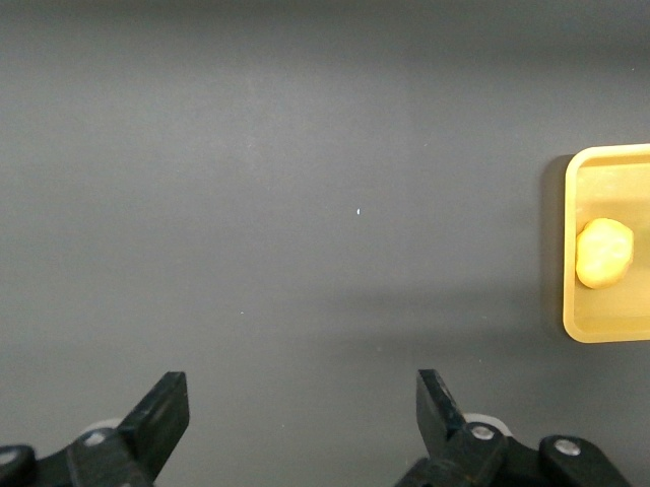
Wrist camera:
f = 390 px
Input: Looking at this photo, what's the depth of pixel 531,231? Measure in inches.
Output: It's roughly 21 inches from the lens.
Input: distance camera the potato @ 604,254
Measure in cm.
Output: Somewhere near 50 centimetres.
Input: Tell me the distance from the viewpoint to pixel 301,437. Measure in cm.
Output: About 59 centimetres from the camera.
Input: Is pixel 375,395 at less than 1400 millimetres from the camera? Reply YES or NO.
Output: YES
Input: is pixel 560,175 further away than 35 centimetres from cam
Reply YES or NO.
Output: YES
